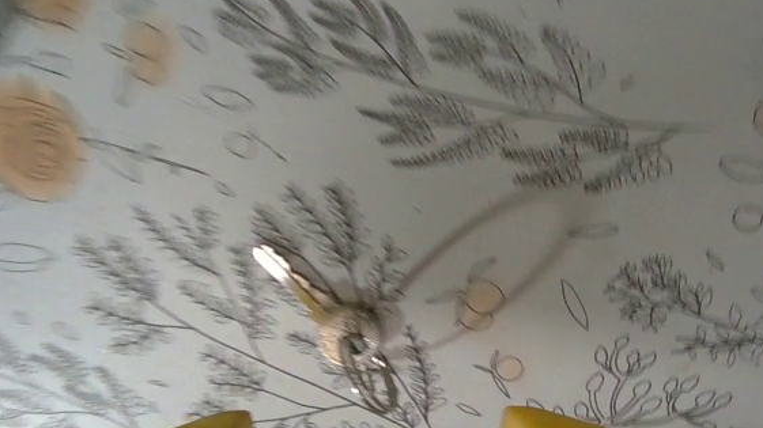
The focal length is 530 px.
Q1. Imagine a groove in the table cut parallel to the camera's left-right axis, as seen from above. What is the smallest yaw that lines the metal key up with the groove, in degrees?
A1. 56

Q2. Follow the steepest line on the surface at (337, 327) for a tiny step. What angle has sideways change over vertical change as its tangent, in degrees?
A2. 88

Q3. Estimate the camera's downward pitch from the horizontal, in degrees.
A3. 76

